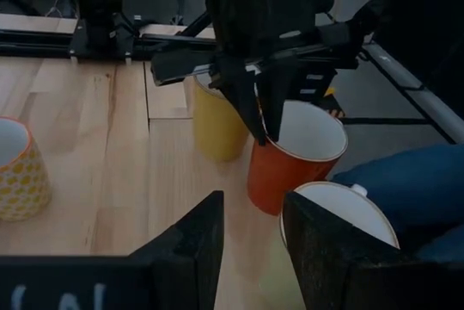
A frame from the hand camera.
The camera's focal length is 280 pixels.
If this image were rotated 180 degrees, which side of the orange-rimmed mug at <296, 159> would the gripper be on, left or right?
right
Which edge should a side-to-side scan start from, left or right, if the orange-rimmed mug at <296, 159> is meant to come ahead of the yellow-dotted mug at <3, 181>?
right
